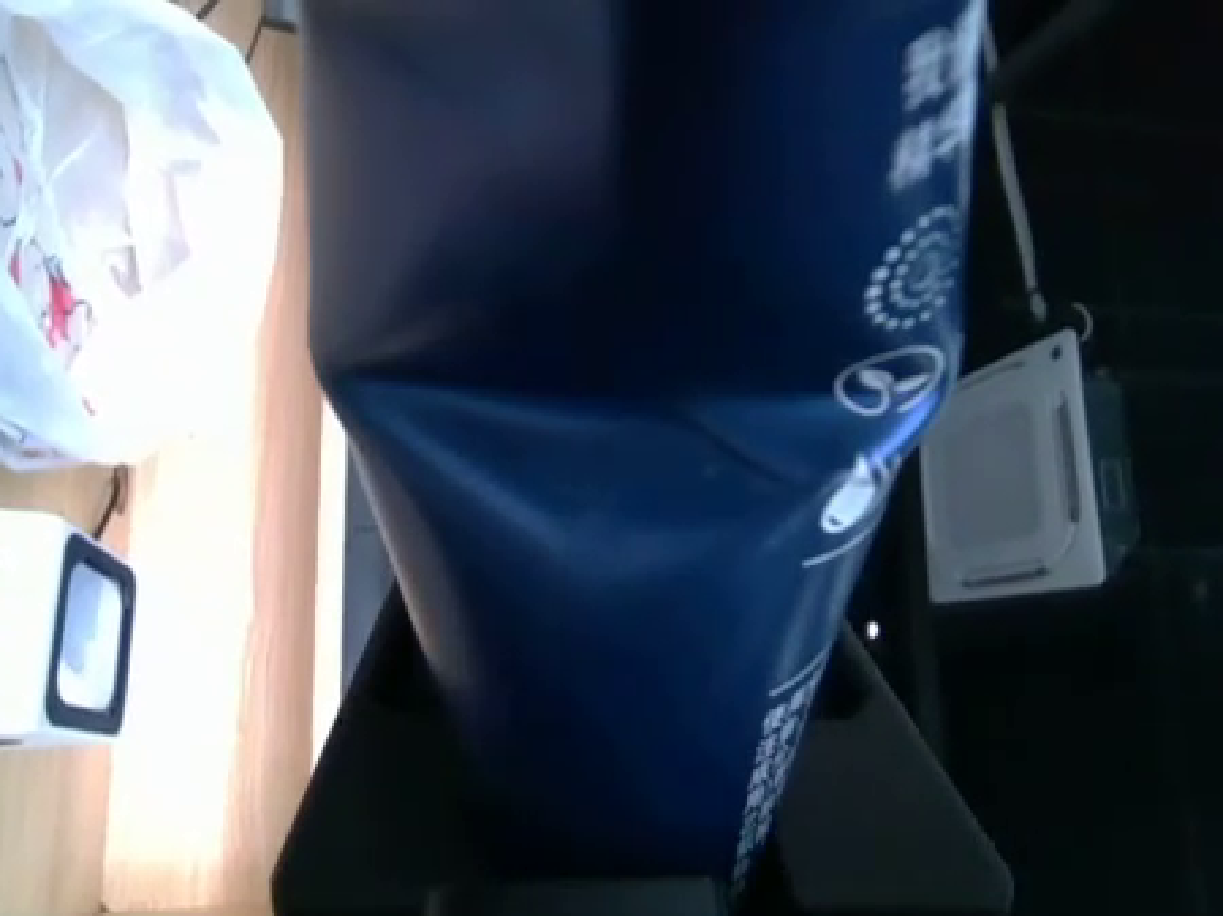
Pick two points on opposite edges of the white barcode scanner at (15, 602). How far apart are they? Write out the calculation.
Real size ≈ 8.9 cm
Edges: (4, 743), (23, 513)
Size in the image = √((23 - 4)² + (743 - 513)²) = 231 px
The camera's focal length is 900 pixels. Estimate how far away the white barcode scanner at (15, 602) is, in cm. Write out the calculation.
Depth = focal length · real size / size in the image = 900 · 8.9 / 231 = 34.7 cm
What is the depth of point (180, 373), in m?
0.567
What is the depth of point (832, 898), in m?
0.065
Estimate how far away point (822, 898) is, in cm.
6.5
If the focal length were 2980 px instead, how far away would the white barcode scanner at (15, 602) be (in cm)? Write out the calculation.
Depth = focal length · real size / size in the image = 2980 · 8.9 / 231 = 114.8 cm
